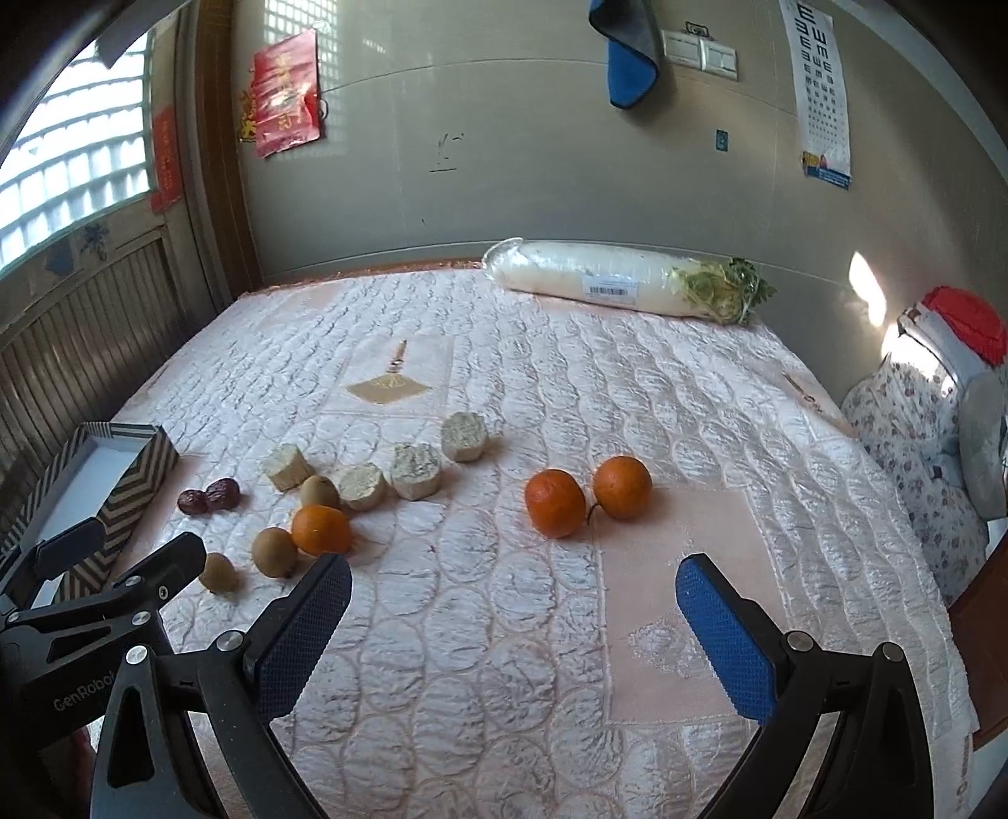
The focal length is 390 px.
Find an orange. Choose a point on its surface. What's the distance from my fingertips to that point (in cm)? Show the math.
Where the fingertips would meet: at (509, 554), depth ~ 12.9 cm
Orange: at (554, 499), depth ~ 18.2 cm
Ahead = object depth - fingertip depth = 18.2 - 12.9 = 5.3 cm
Right of the fingertips ~ 2.2 cm
Down from the fingertips ~ -1.2 cm
Straight-line distance = sqrt(ahead**2 + right**2 + down**2) = sqrt(5.3**2 + 2.2**2 + (-1.2)**2) = 5.9 cm
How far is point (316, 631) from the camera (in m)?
0.08
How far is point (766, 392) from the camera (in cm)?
26.8
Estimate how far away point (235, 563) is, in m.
0.18
